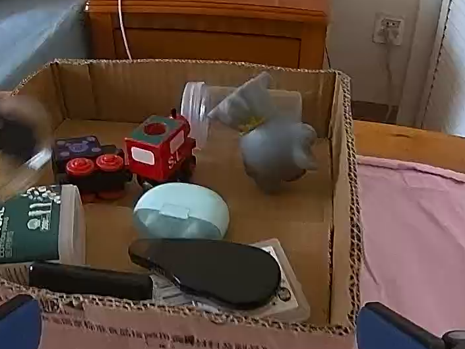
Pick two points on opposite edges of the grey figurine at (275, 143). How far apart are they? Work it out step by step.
Actual size ≈ 7.1 cm
Edge pixels: (237, 88), (299, 178)
Apparent size = √((299 − 237)² + (178 − 88)²) = 109 px
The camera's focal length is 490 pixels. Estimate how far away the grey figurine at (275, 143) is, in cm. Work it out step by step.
Distance from the camera = focal length × actual size / apparent size = 490 × 7.1 / 109 = 31.9 cm
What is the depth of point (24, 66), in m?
0.77
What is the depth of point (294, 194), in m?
0.34
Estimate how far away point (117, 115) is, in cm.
42.2
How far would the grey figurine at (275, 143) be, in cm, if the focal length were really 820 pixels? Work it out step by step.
Distance from the camera = focal length × actual size / apparent size = 820 × 7.1 / 109 = 53.4 cm
